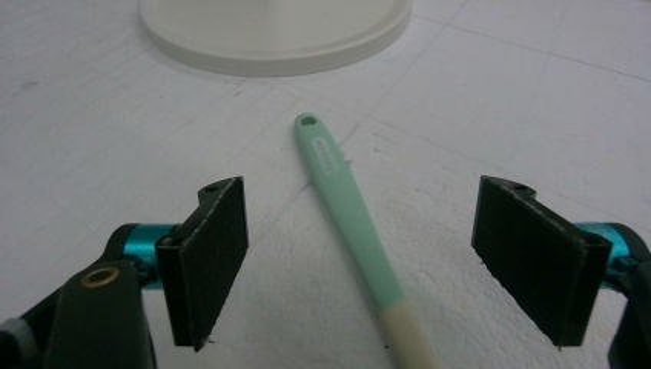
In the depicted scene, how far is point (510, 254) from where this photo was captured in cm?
8.4

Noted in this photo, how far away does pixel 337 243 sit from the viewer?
0.137 m

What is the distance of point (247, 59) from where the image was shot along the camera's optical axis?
0.199 m

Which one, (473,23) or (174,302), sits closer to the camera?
(174,302)

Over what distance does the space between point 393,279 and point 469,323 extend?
0.097ft

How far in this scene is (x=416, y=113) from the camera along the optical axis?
0.616ft

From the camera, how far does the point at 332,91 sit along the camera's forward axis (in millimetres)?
200

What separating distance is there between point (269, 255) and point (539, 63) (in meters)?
0.214

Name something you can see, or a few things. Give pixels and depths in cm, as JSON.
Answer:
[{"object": "mint-green utensil handle", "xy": [343, 185], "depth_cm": 15.1}]

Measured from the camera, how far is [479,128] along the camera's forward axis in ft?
0.591

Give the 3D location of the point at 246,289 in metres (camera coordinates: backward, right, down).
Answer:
(-0.124, -0.030, 0.040)

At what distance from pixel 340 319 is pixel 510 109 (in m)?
0.153

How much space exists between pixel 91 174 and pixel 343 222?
12.3 cm

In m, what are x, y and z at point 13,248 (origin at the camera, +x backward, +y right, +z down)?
(-0.134, -0.126, 0.026)

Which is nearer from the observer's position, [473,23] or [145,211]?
[145,211]

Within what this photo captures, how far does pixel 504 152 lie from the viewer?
0.169 m

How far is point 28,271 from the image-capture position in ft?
0.420

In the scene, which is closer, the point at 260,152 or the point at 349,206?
the point at 349,206
